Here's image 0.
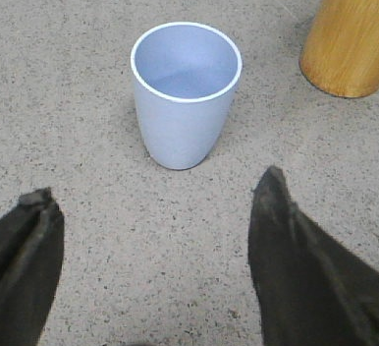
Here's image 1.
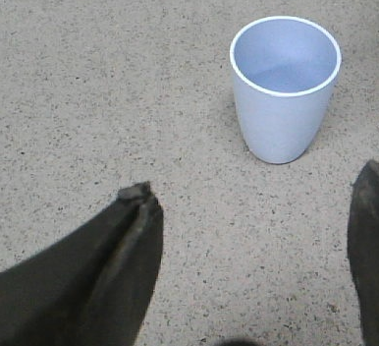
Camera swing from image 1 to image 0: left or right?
right
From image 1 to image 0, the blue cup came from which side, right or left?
right
